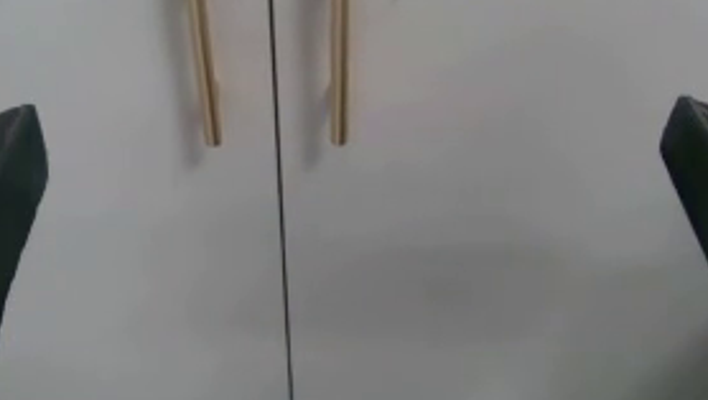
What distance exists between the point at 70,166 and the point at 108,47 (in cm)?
11.6

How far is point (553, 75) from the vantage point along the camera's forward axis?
1.838 ft

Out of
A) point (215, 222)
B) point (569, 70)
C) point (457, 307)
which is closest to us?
point (569, 70)

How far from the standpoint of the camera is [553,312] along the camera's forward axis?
0.767 m

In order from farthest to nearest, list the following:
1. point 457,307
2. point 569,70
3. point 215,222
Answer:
point 457,307 → point 215,222 → point 569,70

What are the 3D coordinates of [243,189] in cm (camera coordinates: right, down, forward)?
(-8.4, -0.8, 62.4)

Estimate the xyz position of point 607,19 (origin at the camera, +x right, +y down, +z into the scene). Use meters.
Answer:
(0.156, -0.113, 0.527)

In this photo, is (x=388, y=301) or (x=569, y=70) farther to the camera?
(x=388, y=301)

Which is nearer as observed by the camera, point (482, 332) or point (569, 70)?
point (569, 70)

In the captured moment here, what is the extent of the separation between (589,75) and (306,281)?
0.291 metres

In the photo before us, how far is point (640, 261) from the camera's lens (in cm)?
72.0

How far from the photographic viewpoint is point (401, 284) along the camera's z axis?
2.380ft

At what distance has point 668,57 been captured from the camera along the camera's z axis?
0.556 meters

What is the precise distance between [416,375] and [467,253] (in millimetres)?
192

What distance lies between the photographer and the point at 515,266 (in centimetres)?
71.7

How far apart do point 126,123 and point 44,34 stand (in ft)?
0.287

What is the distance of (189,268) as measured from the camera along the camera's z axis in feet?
2.266

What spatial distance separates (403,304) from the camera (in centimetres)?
74.8

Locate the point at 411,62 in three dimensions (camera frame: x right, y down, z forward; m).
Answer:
(0.036, -0.089, 0.543)

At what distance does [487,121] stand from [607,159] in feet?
0.339

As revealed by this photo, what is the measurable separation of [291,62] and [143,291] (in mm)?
276

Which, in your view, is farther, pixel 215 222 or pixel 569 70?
pixel 215 222

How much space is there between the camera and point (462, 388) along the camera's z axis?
857 mm
